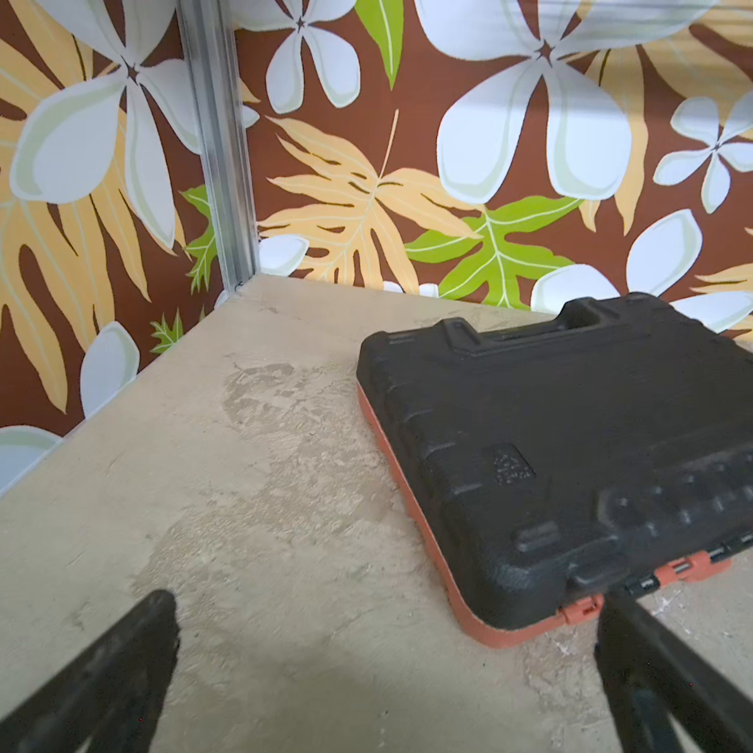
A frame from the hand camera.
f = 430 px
Question: Euclidean distance, fingertips → the black case at [598, 439]?
Answer: The Euclidean distance from the gripper fingertips to the black case at [598, 439] is 17.0 cm.

